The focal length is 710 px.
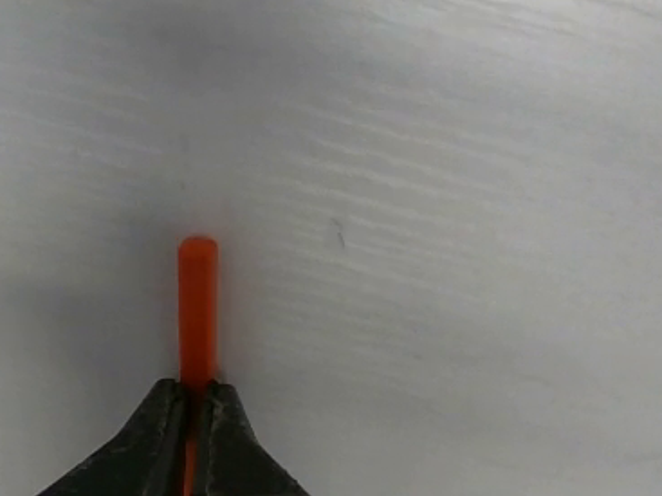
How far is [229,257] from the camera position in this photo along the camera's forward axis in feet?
0.447

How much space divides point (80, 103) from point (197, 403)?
61 millimetres

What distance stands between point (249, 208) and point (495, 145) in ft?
0.147

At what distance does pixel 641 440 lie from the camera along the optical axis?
0.160 meters

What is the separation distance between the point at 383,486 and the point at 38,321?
8.5 centimetres

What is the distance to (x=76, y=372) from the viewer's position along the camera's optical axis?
5.65 inches

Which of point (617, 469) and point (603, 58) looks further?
point (617, 469)

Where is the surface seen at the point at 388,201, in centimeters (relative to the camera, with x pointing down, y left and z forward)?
(-0.8, -1.0, 13.5)

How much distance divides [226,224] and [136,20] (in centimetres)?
3.9

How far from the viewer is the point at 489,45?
12.6cm

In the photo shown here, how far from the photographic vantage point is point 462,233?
0.454 ft

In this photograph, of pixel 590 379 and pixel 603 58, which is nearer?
pixel 603 58

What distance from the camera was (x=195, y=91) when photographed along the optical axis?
0.124 metres

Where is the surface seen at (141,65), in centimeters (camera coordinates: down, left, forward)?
(-3.1, 3.3, 12.2)

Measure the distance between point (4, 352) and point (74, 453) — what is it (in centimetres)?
2.9

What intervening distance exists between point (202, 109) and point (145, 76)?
0.45 inches

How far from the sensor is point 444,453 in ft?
0.519

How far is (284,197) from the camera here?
133mm

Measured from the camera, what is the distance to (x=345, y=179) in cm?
13.3

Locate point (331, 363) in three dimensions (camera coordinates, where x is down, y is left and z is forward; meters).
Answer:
(0.024, 0.000, 0.147)
